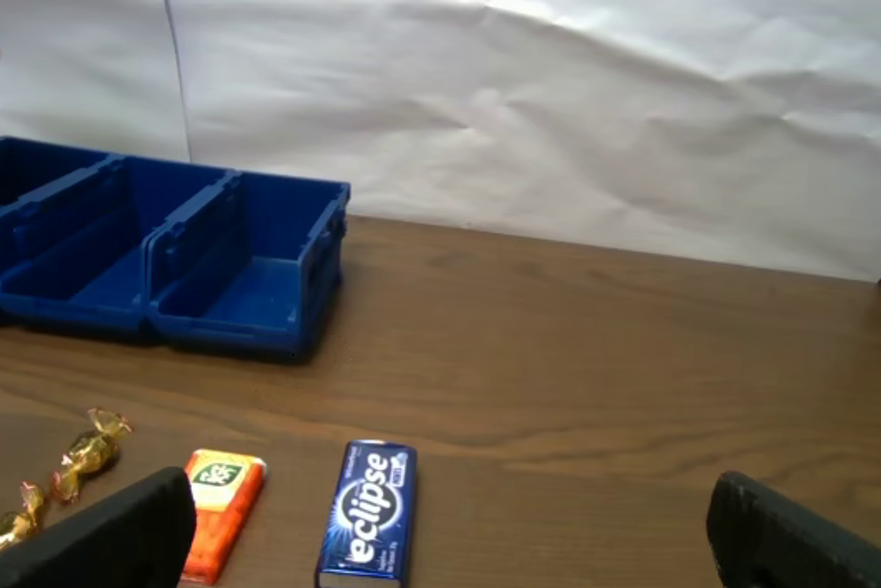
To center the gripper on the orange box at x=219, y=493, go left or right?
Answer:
left
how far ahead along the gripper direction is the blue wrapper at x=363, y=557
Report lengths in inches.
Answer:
3.2 inches
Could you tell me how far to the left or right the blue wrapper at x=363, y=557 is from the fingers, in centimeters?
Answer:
4.1 centimeters left
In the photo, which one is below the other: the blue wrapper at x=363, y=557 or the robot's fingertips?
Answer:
the blue wrapper at x=363, y=557
